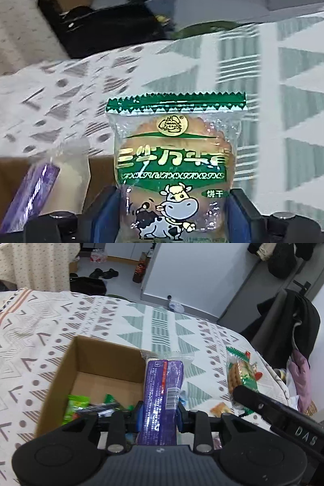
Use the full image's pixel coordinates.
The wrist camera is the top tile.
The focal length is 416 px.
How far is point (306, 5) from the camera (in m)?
1.530
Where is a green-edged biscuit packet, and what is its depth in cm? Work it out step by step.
Location: (176, 170)
Edges: (116, 182), (233, 181)
Apparent size = sqrt((233 - 116)^2 + (182 - 181)^2) = 117 px
Physical size: about 4.1 cm
Depth = focal length * physical size / apparent size = 416 * 4.1 / 117 = 14.6 cm
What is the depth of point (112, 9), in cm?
135.1
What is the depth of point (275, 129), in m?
0.435
